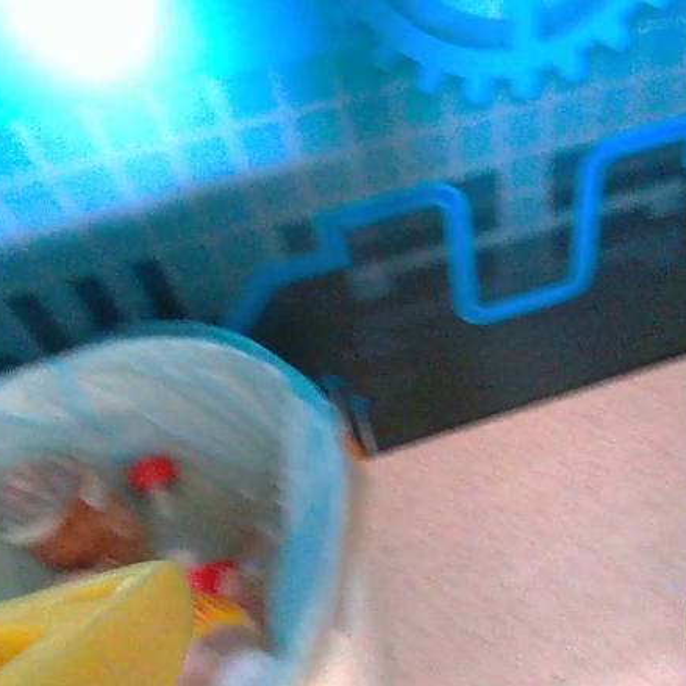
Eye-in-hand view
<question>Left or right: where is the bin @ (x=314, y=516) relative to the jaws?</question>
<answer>left</answer>
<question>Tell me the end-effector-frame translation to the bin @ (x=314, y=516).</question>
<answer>left by 2.1 inches, down by 4.1 inches and forward by 5.5 inches</answer>
